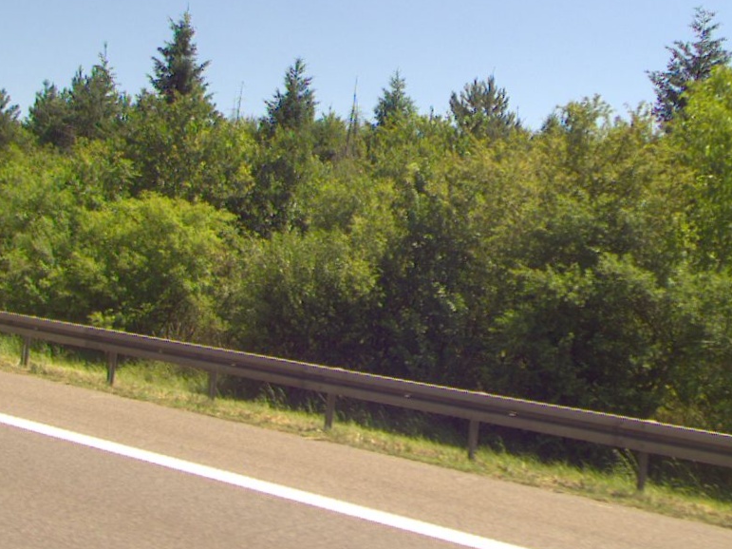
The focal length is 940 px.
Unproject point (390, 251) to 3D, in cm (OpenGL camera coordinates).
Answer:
(43, 38, -1619)

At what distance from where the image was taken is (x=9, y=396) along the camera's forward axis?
37.4 feet

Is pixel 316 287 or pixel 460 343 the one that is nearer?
pixel 460 343

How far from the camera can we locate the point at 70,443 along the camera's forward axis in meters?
9.08

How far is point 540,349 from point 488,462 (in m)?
2.32

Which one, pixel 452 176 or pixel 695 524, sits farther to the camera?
pixel 452 176

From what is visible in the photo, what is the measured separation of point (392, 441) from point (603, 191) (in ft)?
16.5

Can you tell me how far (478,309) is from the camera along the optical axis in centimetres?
1543

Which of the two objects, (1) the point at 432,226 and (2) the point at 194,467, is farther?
(1) the point at 432,226

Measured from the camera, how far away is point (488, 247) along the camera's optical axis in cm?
1471

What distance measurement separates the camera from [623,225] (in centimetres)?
1403

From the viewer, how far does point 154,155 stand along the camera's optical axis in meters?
24.0

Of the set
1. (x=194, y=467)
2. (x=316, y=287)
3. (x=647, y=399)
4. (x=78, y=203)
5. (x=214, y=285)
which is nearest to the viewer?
(x=194, y=467)

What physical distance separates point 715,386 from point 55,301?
528 inches

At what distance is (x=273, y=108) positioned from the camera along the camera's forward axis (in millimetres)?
58638

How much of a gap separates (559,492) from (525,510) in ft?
4.03

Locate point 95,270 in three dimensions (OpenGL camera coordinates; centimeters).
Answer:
(-517, 8, -1803)

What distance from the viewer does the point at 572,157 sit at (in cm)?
1384

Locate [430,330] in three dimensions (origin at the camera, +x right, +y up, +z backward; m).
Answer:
(1.03, -0.86, -14.89)

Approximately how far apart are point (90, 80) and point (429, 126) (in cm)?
3414

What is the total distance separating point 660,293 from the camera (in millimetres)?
13081

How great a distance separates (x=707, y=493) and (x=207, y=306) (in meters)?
9.33

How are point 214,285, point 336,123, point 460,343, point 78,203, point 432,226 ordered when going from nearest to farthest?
point 460,343, point 432,226, point 214,285, point 78,203, point 336,123
